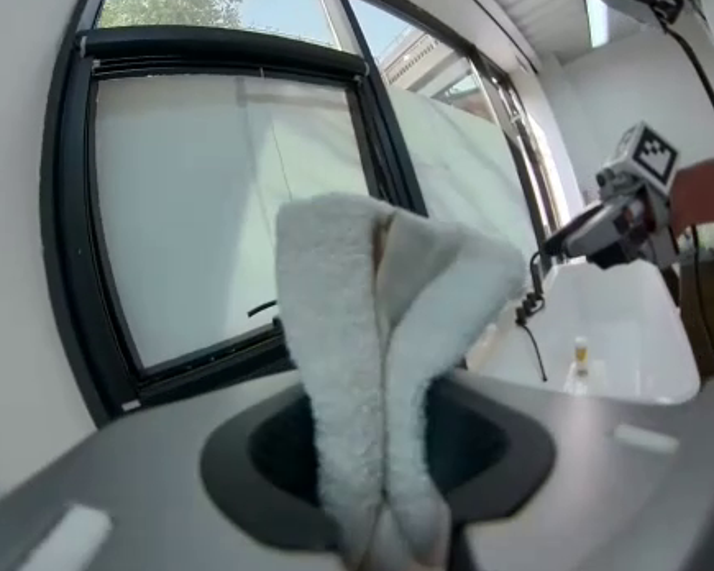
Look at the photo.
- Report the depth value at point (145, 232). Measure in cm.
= 42.9
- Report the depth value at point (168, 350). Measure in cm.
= 47.1
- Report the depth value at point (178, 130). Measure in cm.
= 43.7
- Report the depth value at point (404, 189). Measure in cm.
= 71.4
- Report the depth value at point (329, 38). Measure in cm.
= 68.0
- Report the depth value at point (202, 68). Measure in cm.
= 41.7
